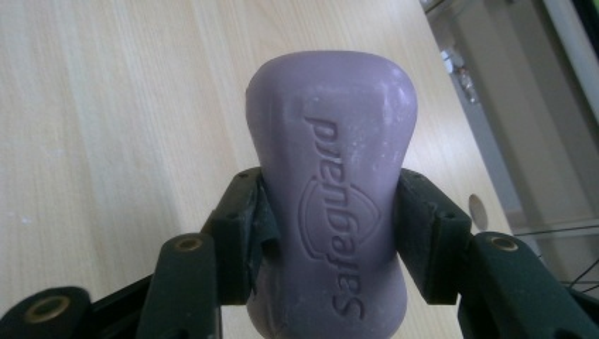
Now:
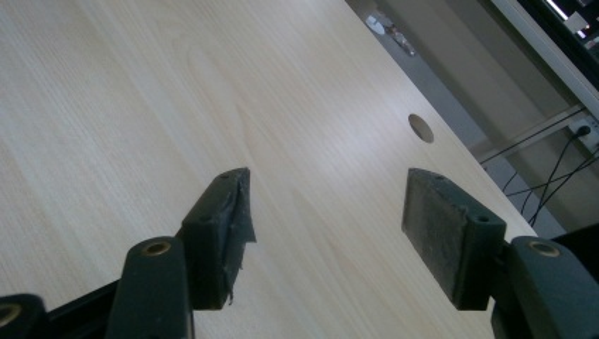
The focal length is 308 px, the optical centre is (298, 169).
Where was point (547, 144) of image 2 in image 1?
[585, 243]
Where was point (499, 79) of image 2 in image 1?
[558, 161]
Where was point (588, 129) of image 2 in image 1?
out of view
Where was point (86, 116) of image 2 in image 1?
[167, 137]
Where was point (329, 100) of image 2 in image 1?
hidden
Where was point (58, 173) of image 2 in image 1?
[127, 199]
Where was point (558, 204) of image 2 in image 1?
hidden
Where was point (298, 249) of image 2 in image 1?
hidden
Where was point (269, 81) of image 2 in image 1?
hidden
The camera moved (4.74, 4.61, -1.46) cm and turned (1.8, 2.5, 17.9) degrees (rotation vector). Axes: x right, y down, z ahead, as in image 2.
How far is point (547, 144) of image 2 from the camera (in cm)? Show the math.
In image 1: (585, 243)
Lens distortion: small
Without the rotation = (585, 243) rotated by (-1.8, -2.5, -17.9) degrees = (572, 163)
Disparity in x = 572 - 547 = 25 px
Pixels from centre = 572 - 298 = 274 px
Depth = (focal length * move right - pixels from centre * move ahead) / disparity = (308 * 4.74 - 274 * (-1.46)) / 25 = (1459.92 - (-400.04)) / 25 = 1859.96 / 25 = 74.4 cm
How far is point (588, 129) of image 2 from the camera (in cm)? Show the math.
In image 1: out of view, so can't triangulate
Depth: about 64.8 cm
